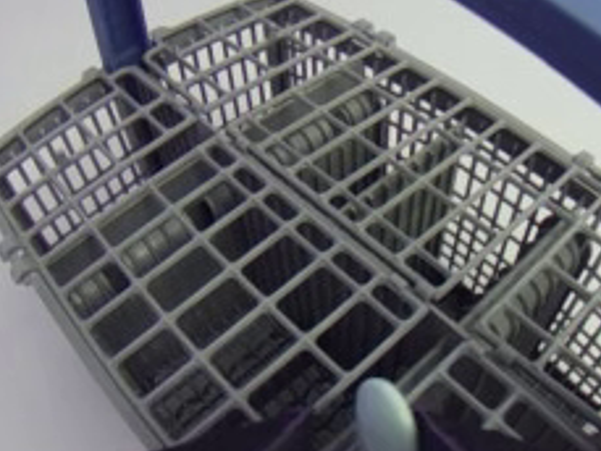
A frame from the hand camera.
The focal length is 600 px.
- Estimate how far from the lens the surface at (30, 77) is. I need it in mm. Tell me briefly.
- The camera is 430mm from the surface at (30, 77).
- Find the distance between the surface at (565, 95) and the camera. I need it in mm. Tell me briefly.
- I'd estimate 371mm.
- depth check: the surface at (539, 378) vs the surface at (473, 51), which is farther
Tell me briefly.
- The surface at (473, 51) lies farther out.
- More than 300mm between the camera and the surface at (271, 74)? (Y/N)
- N.
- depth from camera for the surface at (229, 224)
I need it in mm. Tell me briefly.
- 164mm or so.
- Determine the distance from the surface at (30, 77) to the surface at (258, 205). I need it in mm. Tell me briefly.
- Straight line: 351mm.
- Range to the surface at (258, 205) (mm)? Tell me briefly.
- Close to 166mm.
